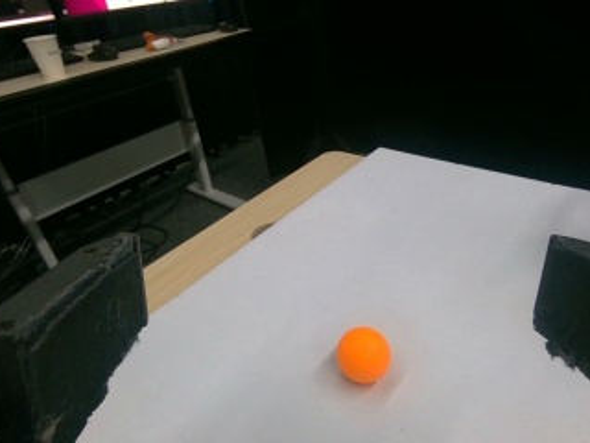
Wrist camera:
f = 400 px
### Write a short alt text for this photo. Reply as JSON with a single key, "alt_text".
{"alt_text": "An orange ball on a white surface between two dark gripper fingers, with a desk in the background."}

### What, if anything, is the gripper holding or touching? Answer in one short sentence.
The gripper is open and isn't holding anything.

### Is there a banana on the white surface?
No, there's no banana there.

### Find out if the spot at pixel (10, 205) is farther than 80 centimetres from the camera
yep

